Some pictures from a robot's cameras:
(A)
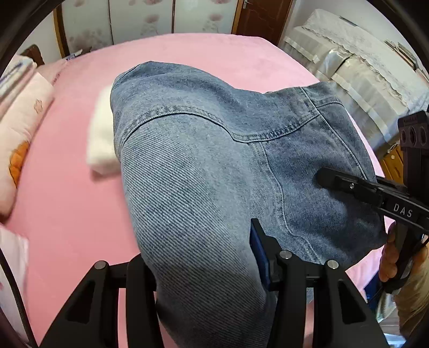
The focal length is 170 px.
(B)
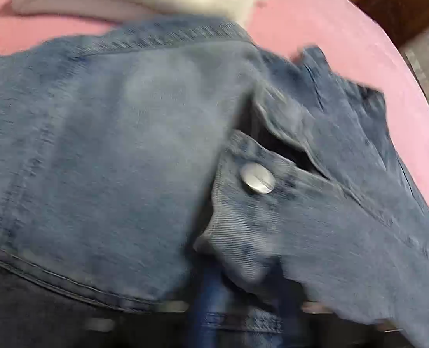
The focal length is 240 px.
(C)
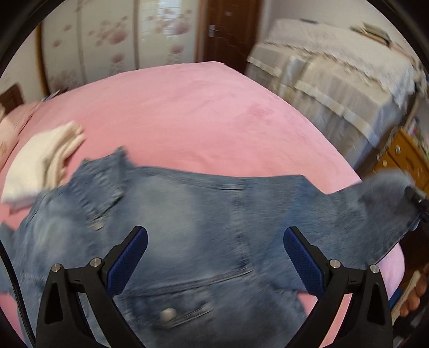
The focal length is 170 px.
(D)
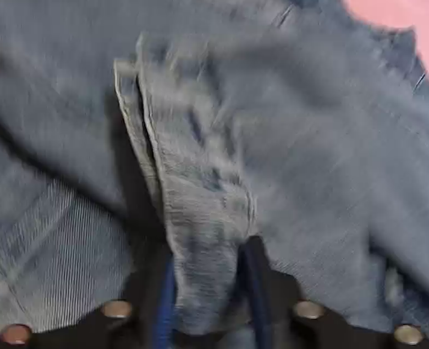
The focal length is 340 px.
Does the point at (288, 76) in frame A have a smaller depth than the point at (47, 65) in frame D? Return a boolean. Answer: false
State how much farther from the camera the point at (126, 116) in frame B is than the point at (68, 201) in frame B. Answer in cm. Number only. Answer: 2.2
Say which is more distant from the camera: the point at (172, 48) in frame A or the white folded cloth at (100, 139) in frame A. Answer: point at (172, 48) in frame A
